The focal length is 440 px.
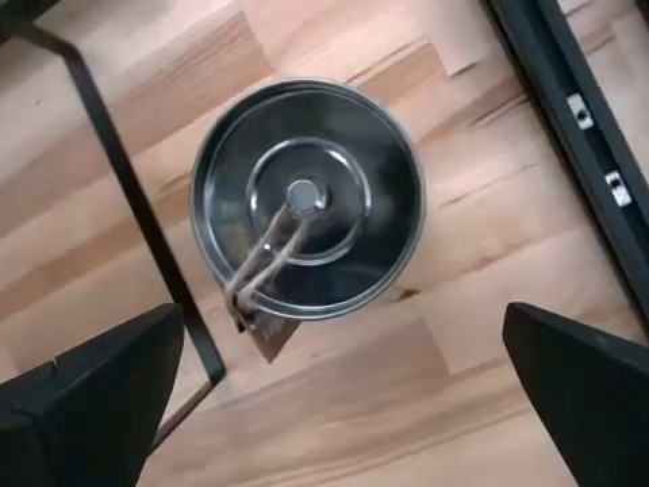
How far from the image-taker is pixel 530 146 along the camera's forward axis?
0.706 ft

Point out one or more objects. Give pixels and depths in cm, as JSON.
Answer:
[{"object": "lidded tin", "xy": [306, 200], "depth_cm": 14.0}]

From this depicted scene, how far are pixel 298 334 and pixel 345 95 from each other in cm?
14.5

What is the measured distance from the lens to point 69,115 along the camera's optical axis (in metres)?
0.253

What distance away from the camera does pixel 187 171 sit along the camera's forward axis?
244mm

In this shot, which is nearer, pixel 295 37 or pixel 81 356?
pixel 81 356

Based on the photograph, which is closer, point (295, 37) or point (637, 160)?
point (637, 160)

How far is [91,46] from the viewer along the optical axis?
247mm

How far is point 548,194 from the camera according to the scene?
0.216 m

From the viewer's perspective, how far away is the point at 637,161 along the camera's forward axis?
20.2 cm

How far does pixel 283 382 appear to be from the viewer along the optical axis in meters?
0.247

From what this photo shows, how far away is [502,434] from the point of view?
0.230 metres

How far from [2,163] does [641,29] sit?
13.76 inches

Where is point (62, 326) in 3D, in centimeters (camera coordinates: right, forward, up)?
(-16.4, 26.7, -5.2)

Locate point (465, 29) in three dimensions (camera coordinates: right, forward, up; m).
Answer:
(0.068, 0.215, 0.104)

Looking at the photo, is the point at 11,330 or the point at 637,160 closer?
the point at 637,160

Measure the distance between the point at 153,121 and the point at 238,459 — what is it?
20.3 centimetres

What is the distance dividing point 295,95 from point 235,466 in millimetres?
218
